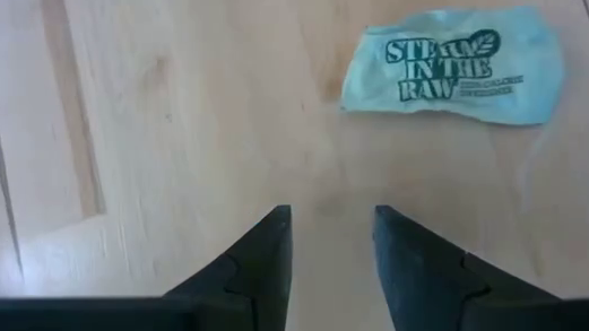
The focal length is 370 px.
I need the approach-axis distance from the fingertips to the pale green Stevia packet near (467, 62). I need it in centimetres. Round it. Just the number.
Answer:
1
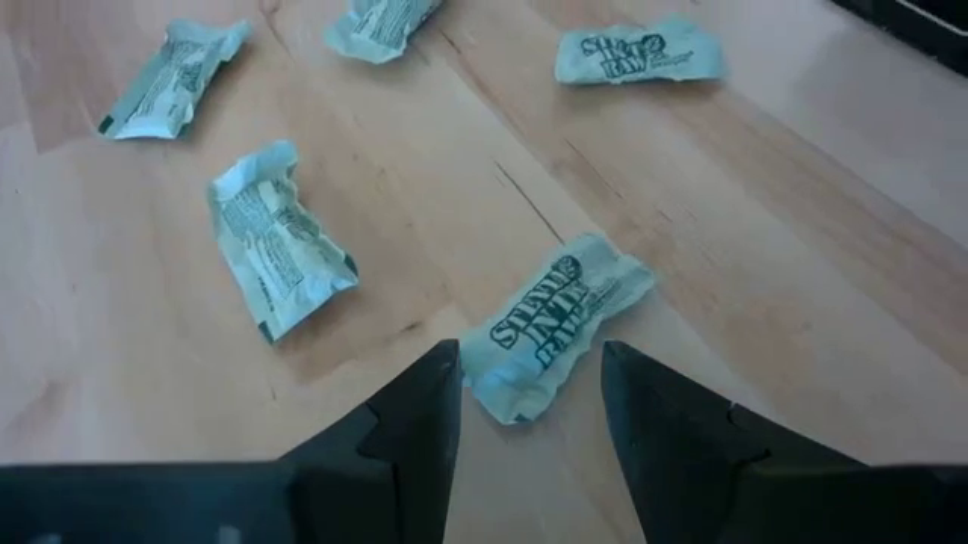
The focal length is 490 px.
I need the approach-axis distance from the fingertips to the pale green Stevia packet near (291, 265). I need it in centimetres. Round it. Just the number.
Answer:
2
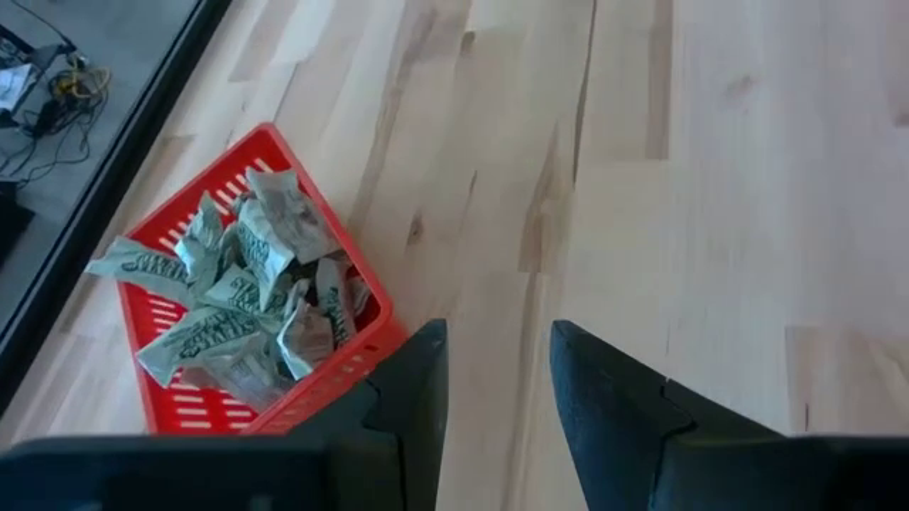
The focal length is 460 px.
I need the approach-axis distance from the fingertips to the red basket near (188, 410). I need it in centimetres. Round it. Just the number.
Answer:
7
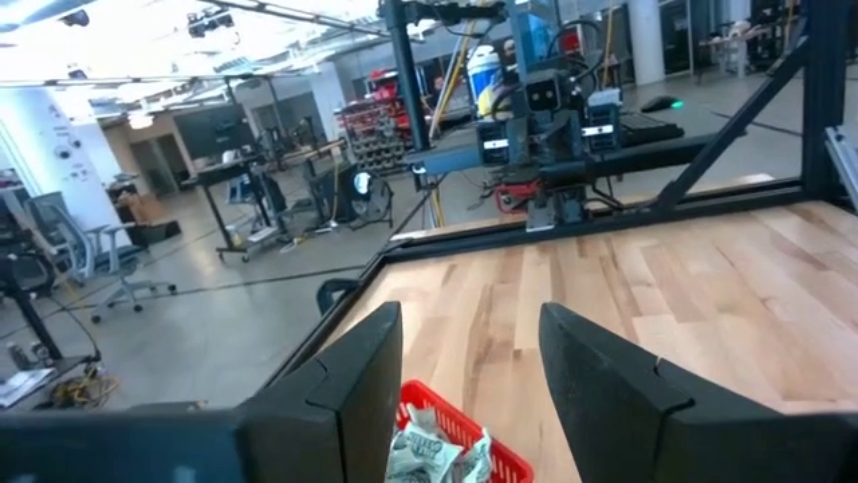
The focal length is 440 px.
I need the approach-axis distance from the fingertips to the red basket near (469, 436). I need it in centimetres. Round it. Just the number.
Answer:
15
